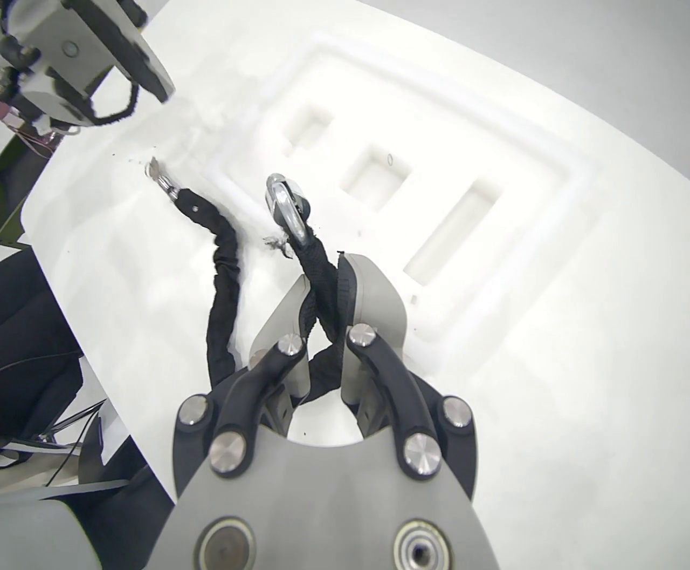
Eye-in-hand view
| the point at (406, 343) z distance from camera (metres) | 0.20 |
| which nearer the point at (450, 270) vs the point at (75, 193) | point at (450, 270) |
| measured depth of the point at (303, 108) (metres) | 0.26 |
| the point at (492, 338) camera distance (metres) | 0.22 |
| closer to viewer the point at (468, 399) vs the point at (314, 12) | point at (468, 399) |
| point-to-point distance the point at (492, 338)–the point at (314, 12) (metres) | 0.43 |
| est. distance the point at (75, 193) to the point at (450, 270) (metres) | 0.56 |
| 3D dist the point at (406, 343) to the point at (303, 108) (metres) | 0.25 |
